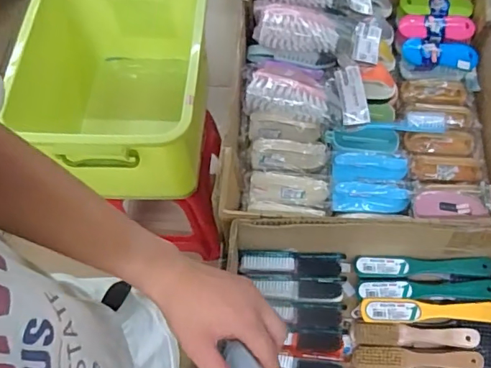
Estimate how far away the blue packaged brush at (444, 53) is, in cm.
90.9
